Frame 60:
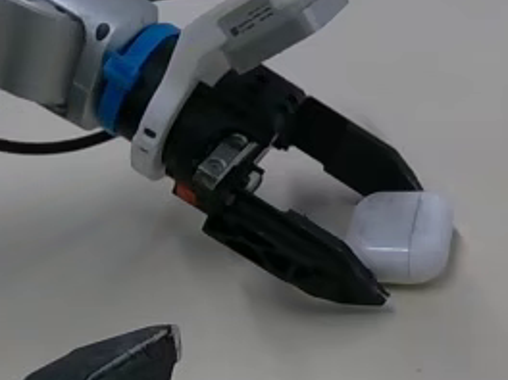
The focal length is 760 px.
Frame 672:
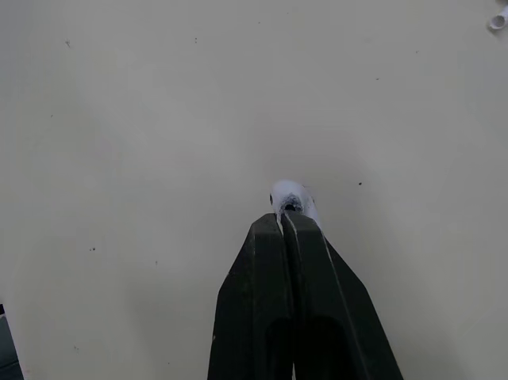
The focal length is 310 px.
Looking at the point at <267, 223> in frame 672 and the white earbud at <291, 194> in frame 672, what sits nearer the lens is the point at <267, 223> in frame 672.
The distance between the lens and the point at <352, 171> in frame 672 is 0.112 m.
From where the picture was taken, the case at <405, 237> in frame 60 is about 0.302 m away.
